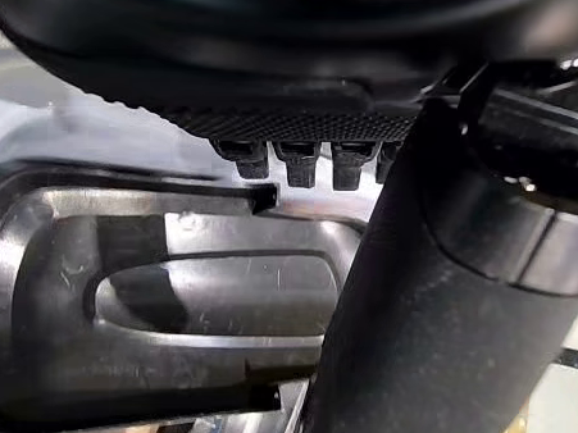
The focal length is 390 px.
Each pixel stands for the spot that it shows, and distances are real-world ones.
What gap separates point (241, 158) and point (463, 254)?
3.59 inches

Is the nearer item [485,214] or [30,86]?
[485,214]

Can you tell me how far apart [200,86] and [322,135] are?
0.117ft

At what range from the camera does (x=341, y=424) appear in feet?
0.282

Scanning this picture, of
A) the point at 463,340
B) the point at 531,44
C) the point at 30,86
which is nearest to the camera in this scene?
the point at 531,44

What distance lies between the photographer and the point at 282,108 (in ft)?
0.220

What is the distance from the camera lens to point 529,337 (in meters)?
0.063

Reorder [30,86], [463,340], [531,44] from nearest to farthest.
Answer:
[531,44]
[463,340]
[30,86]

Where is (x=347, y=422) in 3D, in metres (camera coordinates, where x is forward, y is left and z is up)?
(0.085, -0.013, -0.044)

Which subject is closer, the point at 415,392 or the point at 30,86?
the point at 415,392

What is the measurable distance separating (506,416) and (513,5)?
73 mm

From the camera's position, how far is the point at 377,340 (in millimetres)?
74

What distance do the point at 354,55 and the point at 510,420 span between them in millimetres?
76

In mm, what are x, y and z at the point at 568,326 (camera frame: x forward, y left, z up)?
(63, -48, -19)

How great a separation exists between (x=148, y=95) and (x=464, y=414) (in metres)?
0.082

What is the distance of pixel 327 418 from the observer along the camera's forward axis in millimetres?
89

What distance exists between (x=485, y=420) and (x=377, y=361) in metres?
0.024

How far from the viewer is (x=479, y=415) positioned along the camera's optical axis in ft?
0.242

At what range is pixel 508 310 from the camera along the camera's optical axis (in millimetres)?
61

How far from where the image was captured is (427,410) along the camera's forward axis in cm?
7.6

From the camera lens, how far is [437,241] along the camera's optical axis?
60 mm

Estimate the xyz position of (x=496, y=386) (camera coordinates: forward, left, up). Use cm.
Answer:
(6.9, -3.8, -3.1)

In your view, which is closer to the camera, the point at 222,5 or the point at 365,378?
the point at 222,5
